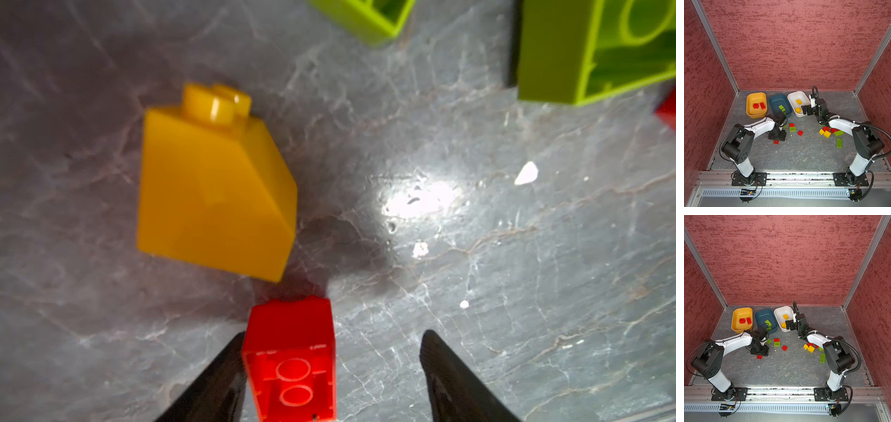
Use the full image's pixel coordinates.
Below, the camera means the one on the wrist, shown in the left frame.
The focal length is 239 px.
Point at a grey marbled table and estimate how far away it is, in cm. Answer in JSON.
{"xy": [493, 255], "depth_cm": 10.7}
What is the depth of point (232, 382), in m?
0.08
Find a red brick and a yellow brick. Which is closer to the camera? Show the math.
Red brick: at (290, 357), depth: about 9.0 cm
Yellow brick: at (216, 190), depth: about 4.8 cm
Compare the depths: 4.8 < 9.0
Closer: yellow brick
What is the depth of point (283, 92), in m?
0.07
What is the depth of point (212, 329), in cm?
10.5
